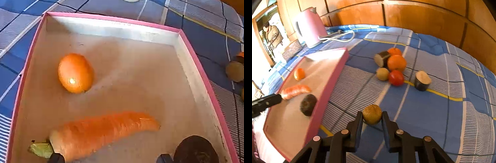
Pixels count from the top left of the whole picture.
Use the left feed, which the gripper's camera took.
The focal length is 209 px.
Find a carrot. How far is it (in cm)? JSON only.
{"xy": [101, 133], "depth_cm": 15.7}
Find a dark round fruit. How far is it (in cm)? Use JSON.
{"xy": [197, 162], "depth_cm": 16.0}
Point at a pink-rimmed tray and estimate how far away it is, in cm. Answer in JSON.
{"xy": [199, 69], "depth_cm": 22.7}
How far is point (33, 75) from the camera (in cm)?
19.6
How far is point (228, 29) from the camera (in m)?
0.366
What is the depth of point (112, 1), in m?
0.344
